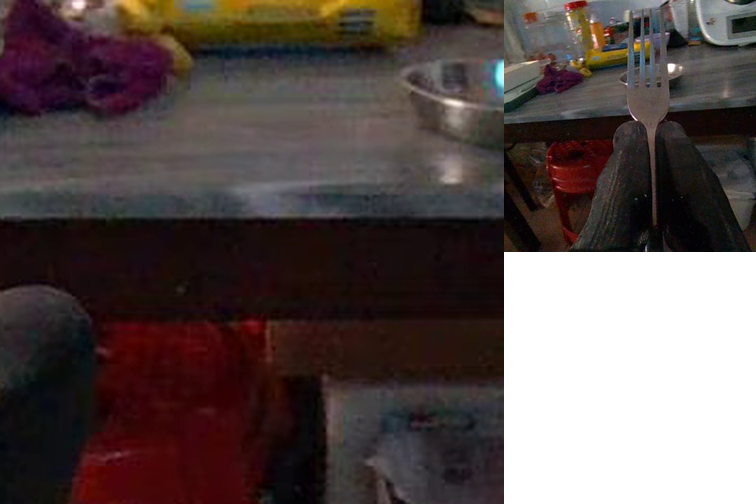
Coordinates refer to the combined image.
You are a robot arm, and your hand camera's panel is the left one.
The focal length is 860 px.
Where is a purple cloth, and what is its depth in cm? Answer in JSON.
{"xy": [72, 70], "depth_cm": 57.9}
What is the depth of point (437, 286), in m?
0.469
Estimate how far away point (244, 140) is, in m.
0.522
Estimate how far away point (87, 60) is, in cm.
57.9
